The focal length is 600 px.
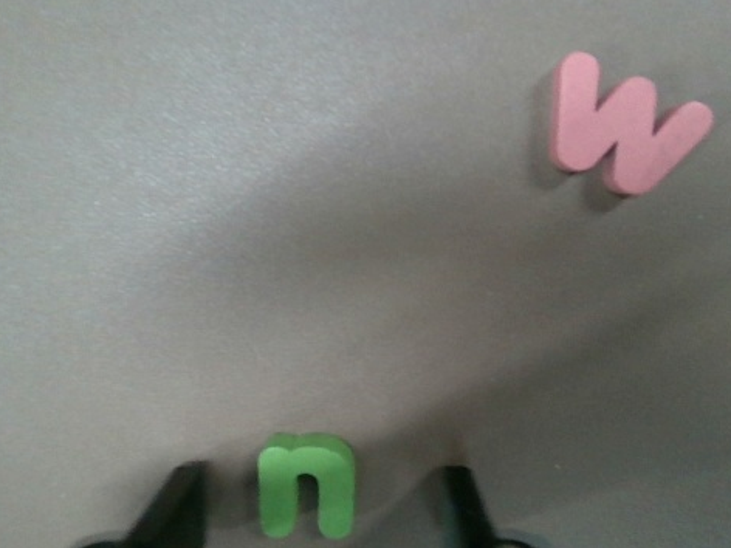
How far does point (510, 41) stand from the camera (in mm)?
136

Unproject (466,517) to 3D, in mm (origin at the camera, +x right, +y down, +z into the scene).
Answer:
(22, 52, 129)

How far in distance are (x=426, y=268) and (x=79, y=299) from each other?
0.279ft

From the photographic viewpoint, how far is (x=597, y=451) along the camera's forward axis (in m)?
0.151

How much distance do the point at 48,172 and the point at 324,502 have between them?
10.3 cm

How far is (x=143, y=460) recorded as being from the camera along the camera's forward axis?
15.2cm

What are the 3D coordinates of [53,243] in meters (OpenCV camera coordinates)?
(-0.076, -0.007, 0.144)

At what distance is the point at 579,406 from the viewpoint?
0.149 m

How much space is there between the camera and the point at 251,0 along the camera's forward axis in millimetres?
135

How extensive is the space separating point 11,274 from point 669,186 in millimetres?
159

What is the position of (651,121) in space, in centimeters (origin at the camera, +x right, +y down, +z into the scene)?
(6.3, -3.4, 13.2)

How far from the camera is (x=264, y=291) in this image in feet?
0.476

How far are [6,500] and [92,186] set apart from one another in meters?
0.085

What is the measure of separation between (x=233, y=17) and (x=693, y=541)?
17.2 cm

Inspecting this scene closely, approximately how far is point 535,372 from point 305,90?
0.286 feet

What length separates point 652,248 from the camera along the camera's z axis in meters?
0.143

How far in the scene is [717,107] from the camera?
5.42 inches

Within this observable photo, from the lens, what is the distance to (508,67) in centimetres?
13.7
